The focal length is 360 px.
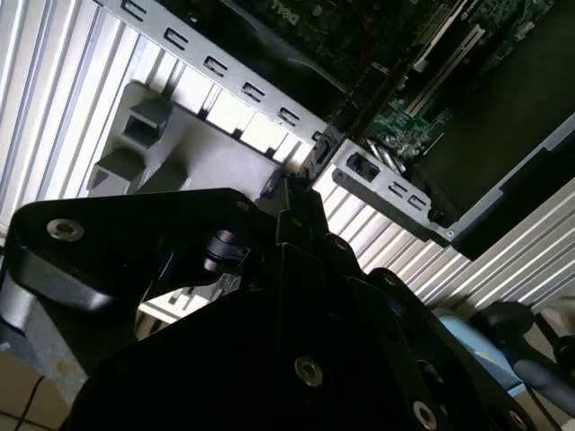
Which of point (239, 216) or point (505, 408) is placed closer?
point (505, 408)

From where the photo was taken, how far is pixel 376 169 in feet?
0.655

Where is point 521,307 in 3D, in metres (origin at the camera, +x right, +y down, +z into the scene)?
(0.314, 0.124, 0.469)

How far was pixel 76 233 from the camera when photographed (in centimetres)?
7.2

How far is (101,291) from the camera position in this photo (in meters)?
0.064

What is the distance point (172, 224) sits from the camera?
0.292 ft

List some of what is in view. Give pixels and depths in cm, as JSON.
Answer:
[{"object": "ram", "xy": [358, 102], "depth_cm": 15.2}, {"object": "motherboard", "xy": [422, 108], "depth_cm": 33.2}]

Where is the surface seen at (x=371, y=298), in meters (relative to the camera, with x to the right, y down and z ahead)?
(0.022, 0.021, 0.091)

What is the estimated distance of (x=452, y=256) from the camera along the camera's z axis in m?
0.428

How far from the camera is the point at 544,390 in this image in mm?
424

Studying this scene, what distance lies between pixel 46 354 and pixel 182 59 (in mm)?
152

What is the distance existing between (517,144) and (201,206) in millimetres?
241

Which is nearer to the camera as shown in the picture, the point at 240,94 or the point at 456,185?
the point at 240,94

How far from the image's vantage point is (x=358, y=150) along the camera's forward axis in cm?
19.6

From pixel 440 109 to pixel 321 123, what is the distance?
0.198 m

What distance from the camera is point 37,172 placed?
0.400 m

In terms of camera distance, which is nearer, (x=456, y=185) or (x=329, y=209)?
(x=456, y=185)

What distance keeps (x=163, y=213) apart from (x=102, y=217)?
15 millimetres
